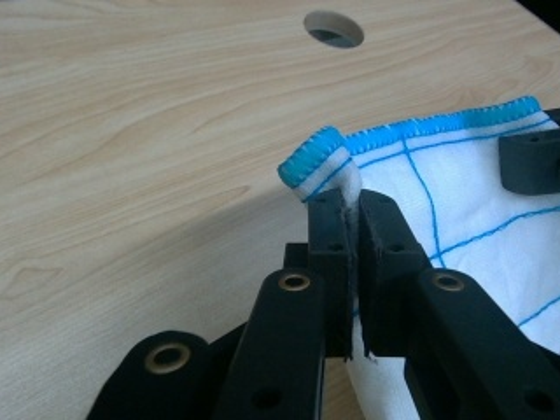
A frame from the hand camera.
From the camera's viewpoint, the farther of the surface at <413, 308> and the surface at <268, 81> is the surface at <268, 81>.
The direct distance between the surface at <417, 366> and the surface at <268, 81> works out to 0.22 m.
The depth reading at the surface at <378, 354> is 0.08 m.
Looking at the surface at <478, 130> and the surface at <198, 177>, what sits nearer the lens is the surface at <478, 130>.
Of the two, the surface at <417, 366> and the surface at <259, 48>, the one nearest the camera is the surface at <417, 366>.
